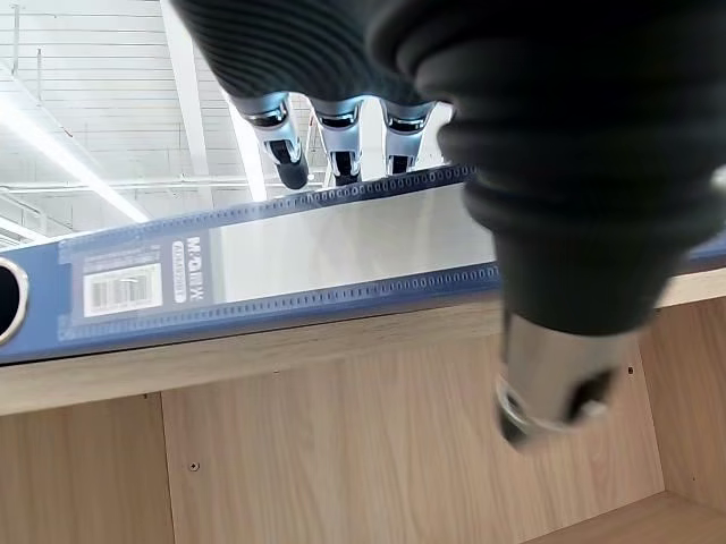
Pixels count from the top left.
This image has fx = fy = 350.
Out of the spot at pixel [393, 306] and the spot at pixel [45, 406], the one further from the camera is the spot at pixel [45, 406].
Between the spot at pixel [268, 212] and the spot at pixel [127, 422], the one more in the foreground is the spot at pixel [268, 212].
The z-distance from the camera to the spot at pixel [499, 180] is 6 centimeters.
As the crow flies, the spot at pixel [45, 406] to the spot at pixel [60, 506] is 17 centimeters.
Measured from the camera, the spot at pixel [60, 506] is 23 centimeters away.
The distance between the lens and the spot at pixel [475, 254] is 9 centimeters.
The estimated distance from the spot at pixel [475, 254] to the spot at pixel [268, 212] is 6 centimeters.
